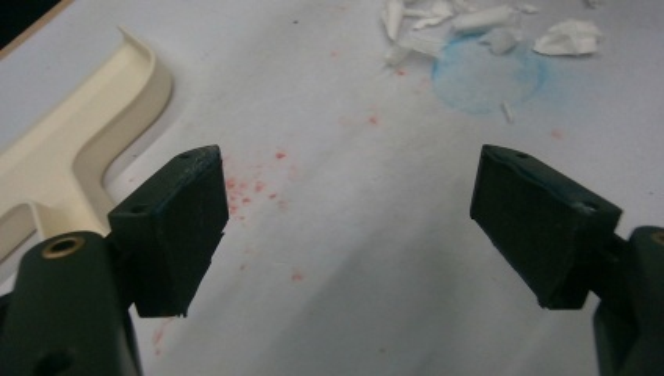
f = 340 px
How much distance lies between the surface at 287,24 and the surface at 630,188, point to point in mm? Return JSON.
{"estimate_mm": 186}
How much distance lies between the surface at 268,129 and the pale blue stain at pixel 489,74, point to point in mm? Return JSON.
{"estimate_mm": 104}
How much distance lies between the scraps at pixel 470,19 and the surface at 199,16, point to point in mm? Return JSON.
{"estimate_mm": 186}
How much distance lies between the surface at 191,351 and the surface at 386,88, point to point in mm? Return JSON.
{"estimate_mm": 137}
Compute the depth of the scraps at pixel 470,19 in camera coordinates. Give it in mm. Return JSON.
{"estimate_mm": 161}
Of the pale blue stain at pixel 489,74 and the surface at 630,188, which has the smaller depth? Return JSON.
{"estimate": "surface at 630,188"}
